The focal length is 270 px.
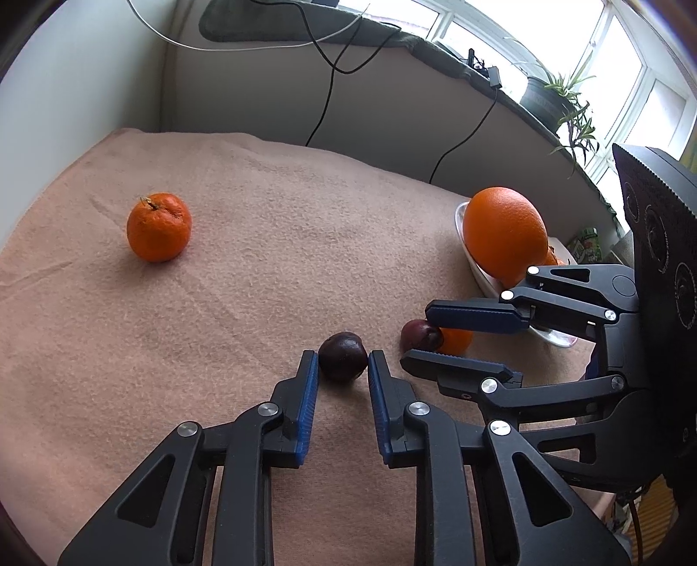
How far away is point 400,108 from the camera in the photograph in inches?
13.95

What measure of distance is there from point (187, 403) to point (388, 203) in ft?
0.755

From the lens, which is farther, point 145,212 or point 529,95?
point 529,95

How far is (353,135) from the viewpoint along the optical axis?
0.386 metres

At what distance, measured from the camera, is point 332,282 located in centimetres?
16.5

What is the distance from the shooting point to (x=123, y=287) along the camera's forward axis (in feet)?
0.367

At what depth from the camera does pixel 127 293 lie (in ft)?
0.365

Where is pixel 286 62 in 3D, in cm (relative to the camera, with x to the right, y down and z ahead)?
(-8.3, -32.9, 27.8)

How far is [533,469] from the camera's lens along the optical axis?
46 mm

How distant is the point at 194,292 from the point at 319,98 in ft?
1.172

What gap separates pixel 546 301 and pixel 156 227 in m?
0.209

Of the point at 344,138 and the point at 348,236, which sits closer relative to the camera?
the point at 348,236

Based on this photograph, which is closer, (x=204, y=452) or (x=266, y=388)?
(x=204, y=452)

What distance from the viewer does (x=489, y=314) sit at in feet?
0.414

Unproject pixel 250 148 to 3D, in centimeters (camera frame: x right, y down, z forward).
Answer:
(-9.5, -14.3, 23.3)

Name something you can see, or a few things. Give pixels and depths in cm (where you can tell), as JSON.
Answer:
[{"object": "white plate", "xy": [477, 272], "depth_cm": 17.9}, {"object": "lone mandarin", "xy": [159, 227], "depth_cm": 11.6}, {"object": "potted plant", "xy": [558, 102]}]

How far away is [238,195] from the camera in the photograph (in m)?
0.185

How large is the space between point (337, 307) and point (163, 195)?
12.5 centimetres
